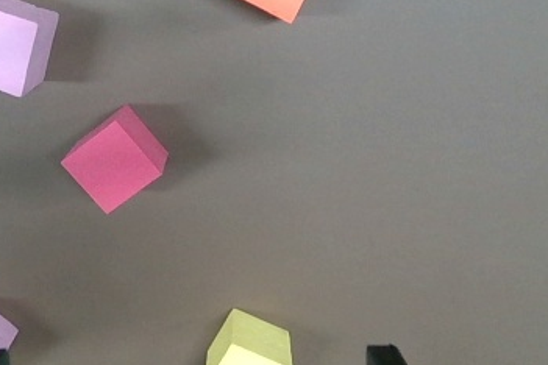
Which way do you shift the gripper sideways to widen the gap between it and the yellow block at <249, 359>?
Left.
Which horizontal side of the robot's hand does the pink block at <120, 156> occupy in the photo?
Left.
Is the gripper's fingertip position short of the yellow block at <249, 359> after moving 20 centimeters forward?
Yep.
